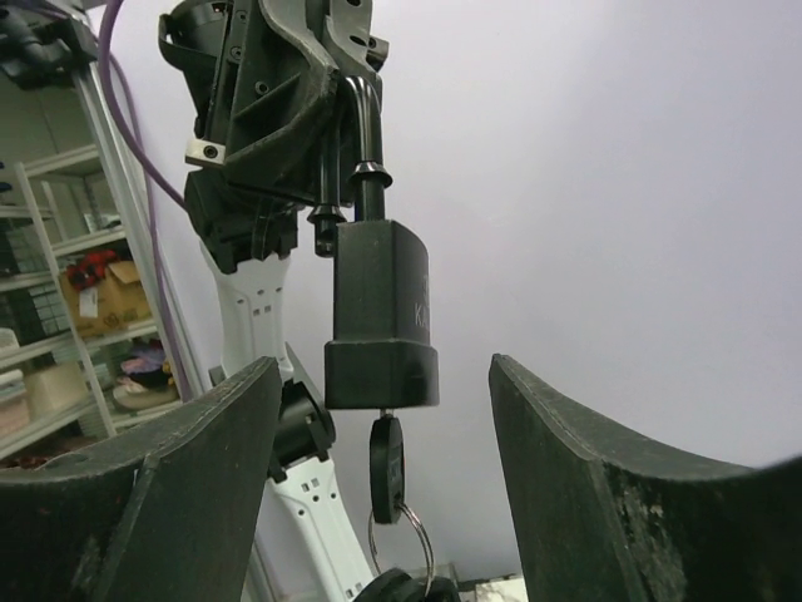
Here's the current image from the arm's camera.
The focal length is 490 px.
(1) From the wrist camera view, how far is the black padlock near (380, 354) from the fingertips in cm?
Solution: 2.0 centimeters
